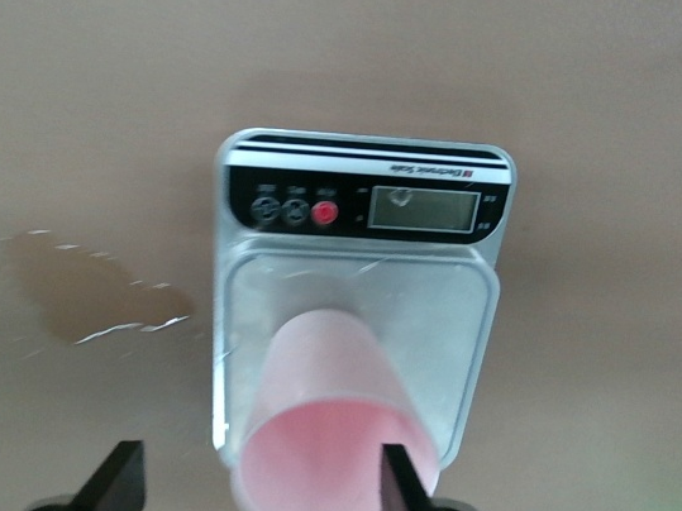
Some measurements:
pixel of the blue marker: Not in view.
